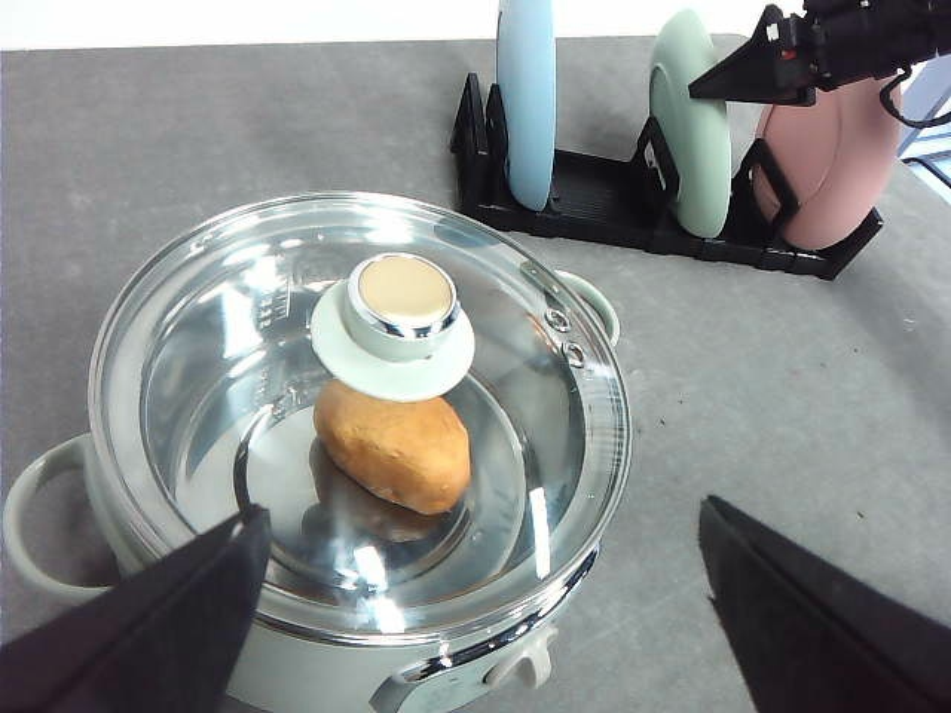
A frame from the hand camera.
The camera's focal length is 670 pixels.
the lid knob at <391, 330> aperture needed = 62 mm
